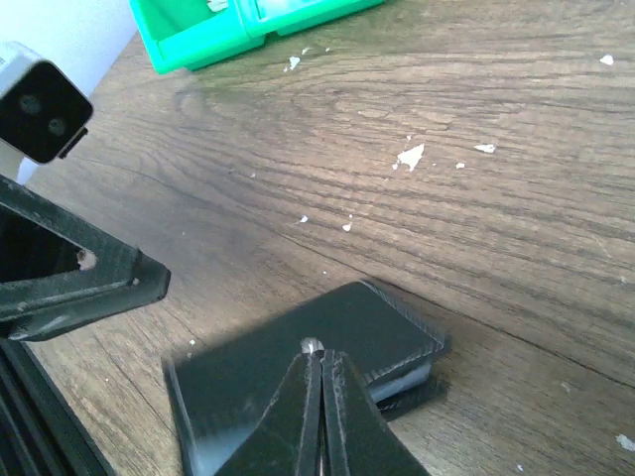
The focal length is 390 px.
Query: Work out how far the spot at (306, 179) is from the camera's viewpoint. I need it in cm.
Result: 27.0 centimetres
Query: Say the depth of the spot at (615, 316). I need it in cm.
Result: 15.6 centimetres
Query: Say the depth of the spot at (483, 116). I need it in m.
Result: 0.225 metres
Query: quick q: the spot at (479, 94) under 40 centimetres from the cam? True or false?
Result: True
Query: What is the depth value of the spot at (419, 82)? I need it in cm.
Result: 25.9 centimetres
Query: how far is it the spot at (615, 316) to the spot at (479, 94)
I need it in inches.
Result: 5.6 inches
